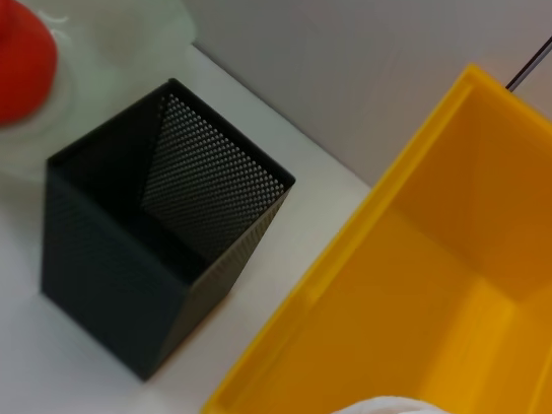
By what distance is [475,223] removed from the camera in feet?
1.284

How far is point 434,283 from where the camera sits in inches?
15.56

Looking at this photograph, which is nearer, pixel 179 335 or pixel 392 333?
pixel 179 335

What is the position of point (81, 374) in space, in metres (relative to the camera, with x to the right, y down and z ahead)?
(-0.092, 0.080, 0.297)

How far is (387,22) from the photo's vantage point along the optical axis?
1.127 feet

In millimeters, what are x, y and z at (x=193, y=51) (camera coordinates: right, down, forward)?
(-58, -110, 438)

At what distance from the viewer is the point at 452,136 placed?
359 millimetres

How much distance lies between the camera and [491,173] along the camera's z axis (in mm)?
364

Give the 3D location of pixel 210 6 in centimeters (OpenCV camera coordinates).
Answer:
(-4.3, -13.2, 41.2)

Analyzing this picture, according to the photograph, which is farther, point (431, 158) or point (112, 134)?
point (431, 158)

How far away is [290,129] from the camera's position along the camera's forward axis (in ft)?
1.410

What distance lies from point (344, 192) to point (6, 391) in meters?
0.234

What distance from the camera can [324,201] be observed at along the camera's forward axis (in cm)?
40.6

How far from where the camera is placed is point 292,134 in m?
0.428

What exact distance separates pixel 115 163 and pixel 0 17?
0.103 meters

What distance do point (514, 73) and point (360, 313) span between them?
0.522ft

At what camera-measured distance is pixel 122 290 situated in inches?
10.00

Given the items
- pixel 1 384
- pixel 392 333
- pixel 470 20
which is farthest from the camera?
pixel 392 333

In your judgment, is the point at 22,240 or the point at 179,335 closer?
the point at 179,335

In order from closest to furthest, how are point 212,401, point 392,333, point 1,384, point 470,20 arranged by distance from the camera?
point 212,401, point 1,384, point 470,20, point 392,333

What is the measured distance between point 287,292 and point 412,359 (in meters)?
0.083

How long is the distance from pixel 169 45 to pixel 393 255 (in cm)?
19.0

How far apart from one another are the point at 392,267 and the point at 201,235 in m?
0.133
